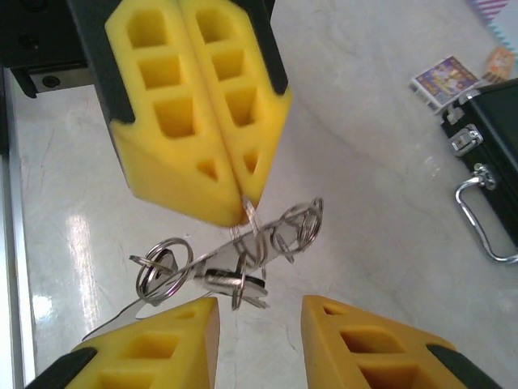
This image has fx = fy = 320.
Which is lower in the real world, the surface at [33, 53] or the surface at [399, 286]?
the surface at [399, 286]

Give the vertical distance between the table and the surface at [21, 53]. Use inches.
10.3 inches

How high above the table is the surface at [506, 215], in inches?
0.9 inches

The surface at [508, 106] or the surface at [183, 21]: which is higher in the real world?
the surface at [183, 21]

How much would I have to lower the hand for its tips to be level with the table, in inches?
9.8 inches

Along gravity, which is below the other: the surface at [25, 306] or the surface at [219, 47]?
the surface at [25, 306]

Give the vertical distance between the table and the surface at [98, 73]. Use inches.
11.2 inches

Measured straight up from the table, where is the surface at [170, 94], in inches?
11.1 inches

